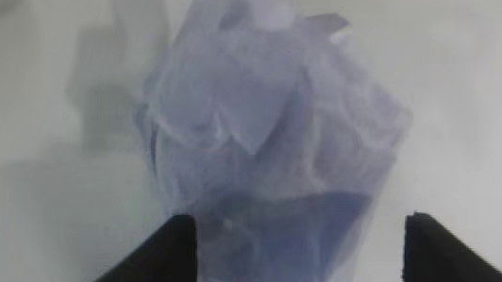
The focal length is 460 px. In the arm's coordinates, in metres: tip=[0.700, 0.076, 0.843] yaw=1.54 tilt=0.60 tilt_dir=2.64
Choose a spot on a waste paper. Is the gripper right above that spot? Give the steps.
Waste paper: at (273, 169)
Spot straight below the gripper: (293, 243)
Offset right in the image ≈ -0.010 m
Offset up in the image ≈ 0.020 m
Image right, in the arm's axes = (cos(yaw), sin(yaw)) = (cos(1.54), sin(1.54)) = (0.031, 1.000)
Image up, in the arm's axes = (-sin(yaw), cos(yaw)) = (-1.000, 0.031)
Move = offset right * image right + offset up * image up = -0.010 * (0.031, 1.000) + 0.020 * (-1.000, 0.031) = (-0.020, -0.009) m
Goal = tip + move = (0.700, 0.076) + (-0.020, -0.009) = (0.680, 0.067) m
Distance to move = sqrt((-0.020)^2 + (-0.009)^2) = 0.022 m
Lined up (within 0.02 m)? 0.022 >= 0.02, so no
